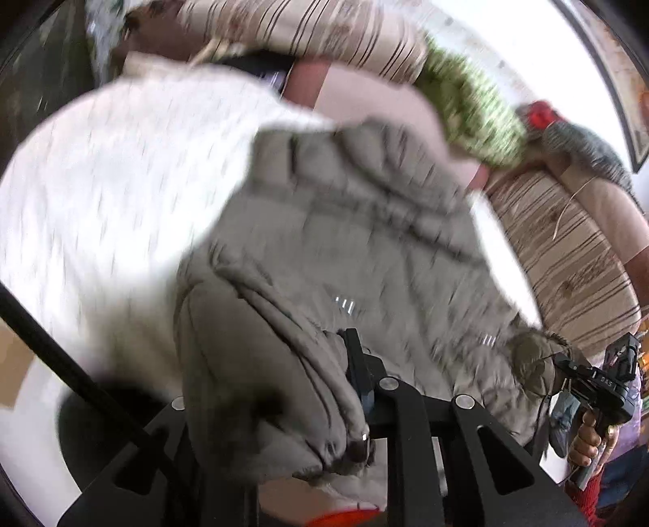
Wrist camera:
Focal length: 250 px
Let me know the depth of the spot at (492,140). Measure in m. About 0.574 m.
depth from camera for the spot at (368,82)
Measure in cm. About 58.3 cm.
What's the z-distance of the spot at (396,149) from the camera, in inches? About 14.9 in.
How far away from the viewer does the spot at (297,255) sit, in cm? About 26.9 cm.
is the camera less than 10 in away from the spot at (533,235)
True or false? False.
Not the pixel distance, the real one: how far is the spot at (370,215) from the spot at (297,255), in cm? About 13.4 cm.
